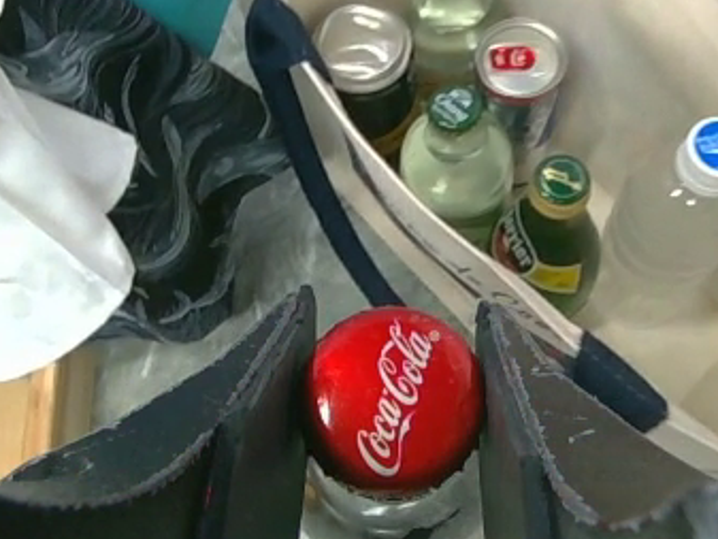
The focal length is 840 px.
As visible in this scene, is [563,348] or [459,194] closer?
[563,348]

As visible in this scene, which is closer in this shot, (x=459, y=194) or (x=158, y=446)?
(x=158, y=446)

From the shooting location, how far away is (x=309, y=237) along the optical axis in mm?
579

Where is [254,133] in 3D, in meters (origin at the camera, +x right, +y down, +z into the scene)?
(-0.054, -0.072, 0.442)

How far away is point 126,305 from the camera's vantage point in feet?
1.54

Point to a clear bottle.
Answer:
[704,182]

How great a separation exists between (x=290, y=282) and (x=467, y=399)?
469 millimetres

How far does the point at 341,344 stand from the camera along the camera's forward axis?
118mm

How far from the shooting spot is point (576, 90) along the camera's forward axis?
1.675ft

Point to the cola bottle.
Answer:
[393, 405]

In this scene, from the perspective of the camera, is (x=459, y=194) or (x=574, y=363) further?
(x=459, y=194)

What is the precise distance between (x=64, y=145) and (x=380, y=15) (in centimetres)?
20.6

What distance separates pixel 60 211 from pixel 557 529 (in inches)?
11.36

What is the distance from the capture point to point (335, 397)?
9.9 centimetres

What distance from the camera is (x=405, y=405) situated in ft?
0.32

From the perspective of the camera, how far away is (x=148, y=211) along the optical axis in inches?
15.03

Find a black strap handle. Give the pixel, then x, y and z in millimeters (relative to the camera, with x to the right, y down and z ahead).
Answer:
(312, 152), at (-21, -55, 389)

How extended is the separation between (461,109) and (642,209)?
0.331 ft

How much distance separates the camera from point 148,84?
36.4 centimetres

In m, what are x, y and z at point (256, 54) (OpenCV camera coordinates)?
(-0.042, -0.090, 0.347)
